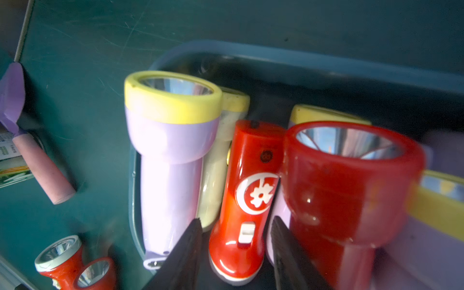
### How big is the sideways gap from the hand to the lavender flashlight @ 173,103, and which way (m)? Positive means left.
+0.031

### How far ahead along the tool axis is the lavender flashlight @ 173,103 from the TCP (m)?
0.009

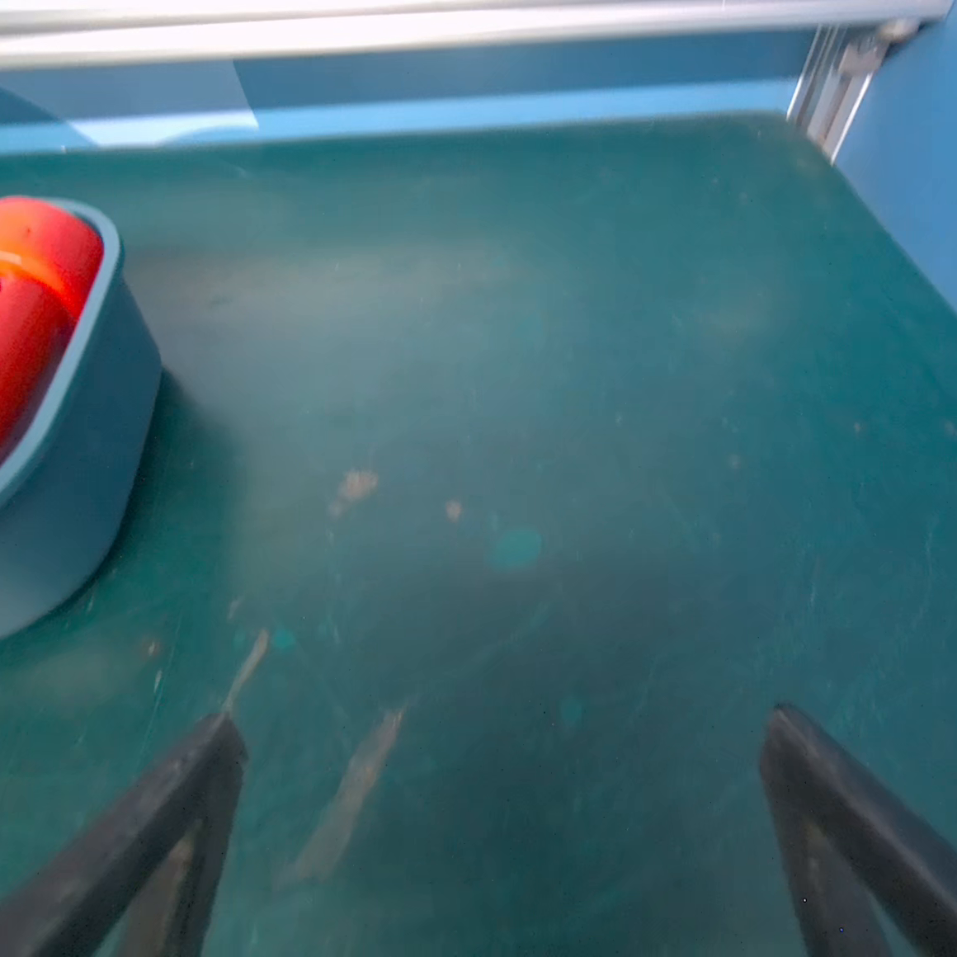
### How big is the sideways gap from the hand to the shallow slate-blue tub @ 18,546, and which way (m)? Positive means left.
+0.142

### How far ahead along the tool axis is the shallow slate-blue tub from the TCP (m)?
0.071

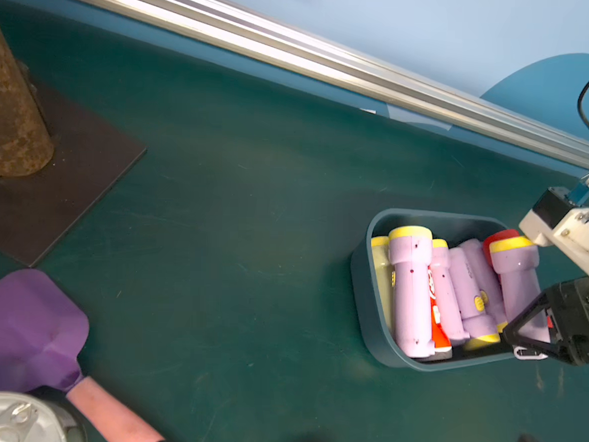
### How big is the sideways gap from the hand to the pink handle @ 128,432, and which way (m)? Use signs: + is left.
+0.154

### How far ahead along the tool axis is the pink handle @ 128,432 from the TCP (m)?
0.094

